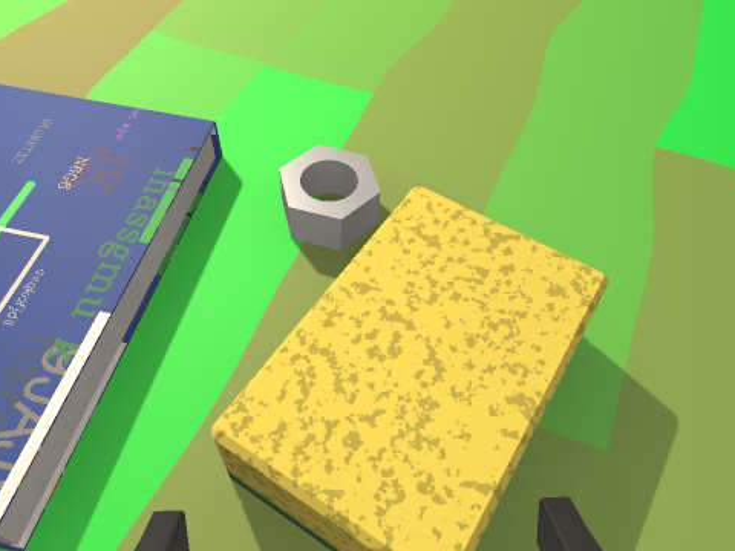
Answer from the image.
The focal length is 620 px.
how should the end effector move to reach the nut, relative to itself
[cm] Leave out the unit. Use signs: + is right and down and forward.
[-0.8, -7.0, 10.4]

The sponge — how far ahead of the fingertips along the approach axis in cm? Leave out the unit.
1.5

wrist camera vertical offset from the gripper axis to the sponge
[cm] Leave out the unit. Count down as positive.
-3.0

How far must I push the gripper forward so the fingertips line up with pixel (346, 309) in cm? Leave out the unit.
3.2

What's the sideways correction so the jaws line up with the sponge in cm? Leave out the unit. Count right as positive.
1.3

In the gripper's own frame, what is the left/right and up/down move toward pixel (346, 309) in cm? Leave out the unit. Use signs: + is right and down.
[-0.4, -4.4]

